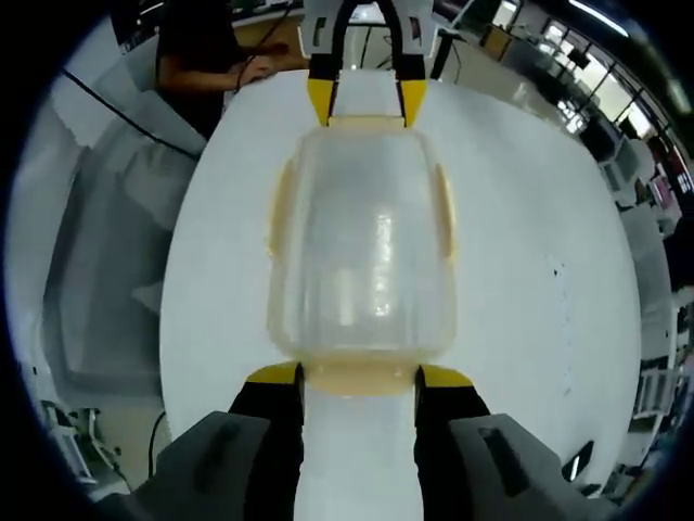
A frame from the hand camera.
<question>How far does the camera sit from the spot at (255, 195) in inches? Round it. Spell it out.</question>
<answer>Eleven inches</answer>
<question>How far is the spot at (300, 375) from me, looking through this camera in inches? Round it. Spell it out.</question>
<answer>Four inches</answer>
<question>Between the spot at (495, 105) and the spot at (517, 266), which is at greater depth?</question>
<answer>The spot at (495, 105)</answer>
<question>What's the straight distance from the spot at (433, 116) over to the spot at (255, 195) in inches? Round it. Spell it out.</question>
<answer>Thirteen inches</answer>
<question>Estimate, in the real 3D scene, the distance from the spot at (517, 266) to the spot at (217, 202). Use inches. Round it. Spell it out.</question>
<answer>Seventeen inches</answer>
<question>What distance is the spot at (217, 202) from the camera at in inches? Round it. Spell it out.</question>
<answer>Ten inches</answer>
